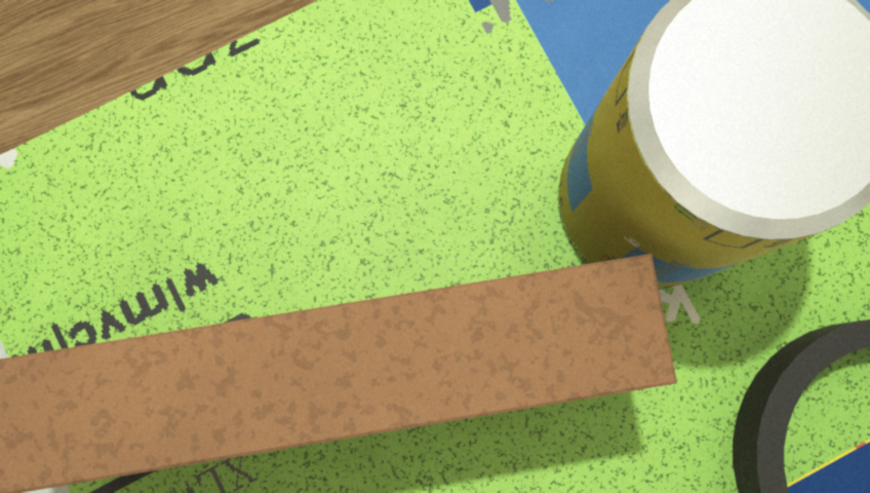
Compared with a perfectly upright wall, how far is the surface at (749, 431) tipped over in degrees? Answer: 0
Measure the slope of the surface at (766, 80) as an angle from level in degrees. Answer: 0
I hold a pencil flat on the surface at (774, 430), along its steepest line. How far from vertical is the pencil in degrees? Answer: 90
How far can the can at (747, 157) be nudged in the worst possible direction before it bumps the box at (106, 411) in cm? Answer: 0.5
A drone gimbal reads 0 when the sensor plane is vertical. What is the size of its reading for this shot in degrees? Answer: 82
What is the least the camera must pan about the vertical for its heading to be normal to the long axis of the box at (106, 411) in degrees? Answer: 9
